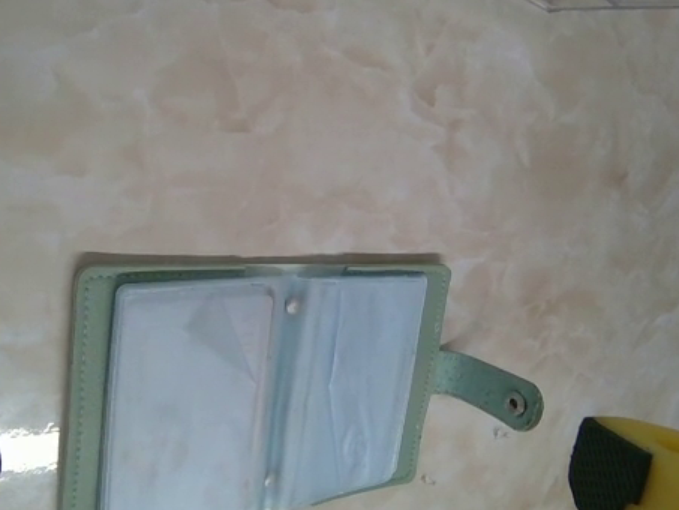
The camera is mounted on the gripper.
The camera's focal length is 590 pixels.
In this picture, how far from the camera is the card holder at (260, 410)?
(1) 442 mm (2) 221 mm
2
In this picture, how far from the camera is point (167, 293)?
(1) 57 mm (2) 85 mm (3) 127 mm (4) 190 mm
4
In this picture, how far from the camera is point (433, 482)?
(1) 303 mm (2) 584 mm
1
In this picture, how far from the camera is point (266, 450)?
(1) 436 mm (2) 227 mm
2
